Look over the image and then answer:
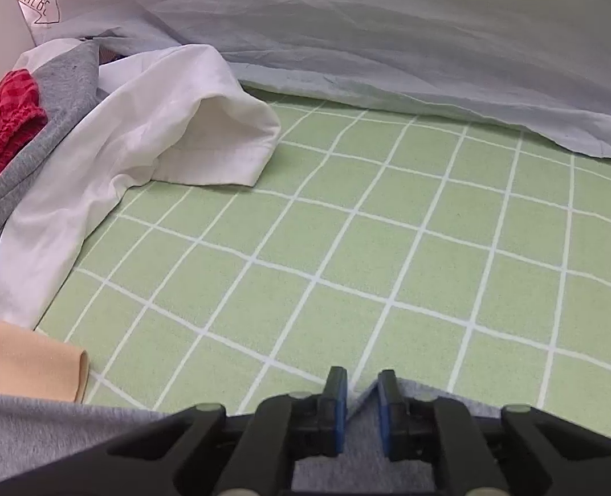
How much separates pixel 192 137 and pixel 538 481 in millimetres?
258

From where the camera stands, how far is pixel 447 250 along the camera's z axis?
0.202 metres

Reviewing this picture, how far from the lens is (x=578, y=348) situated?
6.02 inches

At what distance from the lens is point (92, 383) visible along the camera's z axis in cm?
18.7

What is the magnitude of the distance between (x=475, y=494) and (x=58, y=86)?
13.51 inches

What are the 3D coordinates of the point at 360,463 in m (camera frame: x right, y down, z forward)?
(0.016, 0.067, 0.120)

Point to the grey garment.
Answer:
[3, 426]

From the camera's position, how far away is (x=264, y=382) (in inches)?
6.83

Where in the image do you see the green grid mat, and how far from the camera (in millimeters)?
[415,243], 209 millimeters

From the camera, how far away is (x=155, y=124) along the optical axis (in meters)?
0.256

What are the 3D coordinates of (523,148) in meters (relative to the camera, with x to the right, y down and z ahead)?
(0.140, -0.067, 0.246)

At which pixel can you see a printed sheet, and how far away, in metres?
(415, 19), 0.263 metres

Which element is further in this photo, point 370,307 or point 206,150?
point 206,150

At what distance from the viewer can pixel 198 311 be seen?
8.05 inches

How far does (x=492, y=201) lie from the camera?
219 millimetres

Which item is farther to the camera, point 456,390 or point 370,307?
point 370,307

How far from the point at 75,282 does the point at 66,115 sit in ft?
0.368

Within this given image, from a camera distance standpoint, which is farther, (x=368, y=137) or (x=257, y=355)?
(x=368, y=137)

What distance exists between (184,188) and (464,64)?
0.214m

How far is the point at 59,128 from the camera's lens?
238 mm
